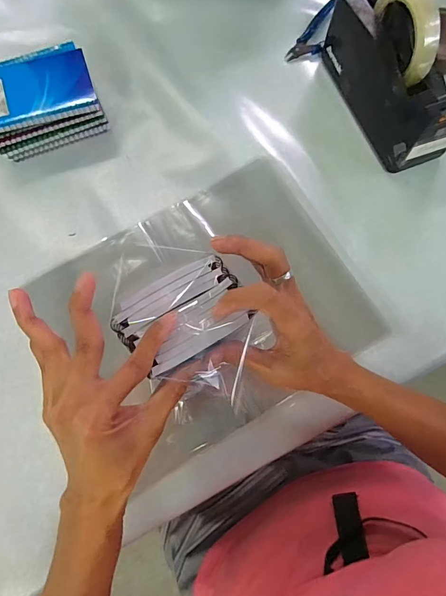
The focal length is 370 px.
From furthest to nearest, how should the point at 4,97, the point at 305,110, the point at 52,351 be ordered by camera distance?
1. the point at 305,110
2. the point at 4,97
3. the point at 52,351

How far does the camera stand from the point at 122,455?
254 mm

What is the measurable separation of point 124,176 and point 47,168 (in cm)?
9.5

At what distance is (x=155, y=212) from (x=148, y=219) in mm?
13

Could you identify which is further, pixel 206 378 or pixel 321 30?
pixel 321 30

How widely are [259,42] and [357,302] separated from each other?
391mm

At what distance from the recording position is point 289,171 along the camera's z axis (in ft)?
1.446

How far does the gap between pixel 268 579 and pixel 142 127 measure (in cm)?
52.3

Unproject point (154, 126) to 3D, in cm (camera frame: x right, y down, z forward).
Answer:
(-8.7, -22.1, 46.8)

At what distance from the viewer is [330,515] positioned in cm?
38.4

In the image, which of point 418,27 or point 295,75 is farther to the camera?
point 295,75

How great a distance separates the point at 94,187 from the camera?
1.480 feet

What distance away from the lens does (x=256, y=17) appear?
20.35 inches

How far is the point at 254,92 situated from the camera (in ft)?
1.588

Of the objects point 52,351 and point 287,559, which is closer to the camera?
point 52,351

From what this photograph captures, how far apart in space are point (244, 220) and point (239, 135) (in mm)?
114

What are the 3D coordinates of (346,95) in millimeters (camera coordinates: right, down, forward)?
(161, -264, 468)

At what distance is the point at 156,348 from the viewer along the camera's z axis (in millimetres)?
260

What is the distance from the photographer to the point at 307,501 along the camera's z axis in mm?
416

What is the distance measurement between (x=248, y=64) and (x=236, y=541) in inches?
24.30

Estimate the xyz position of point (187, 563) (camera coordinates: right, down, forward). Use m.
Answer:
(-0.045, 0.346, 0.495)

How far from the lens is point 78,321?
23.7 cm

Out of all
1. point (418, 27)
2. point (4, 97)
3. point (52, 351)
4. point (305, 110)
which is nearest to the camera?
point (52, 351)
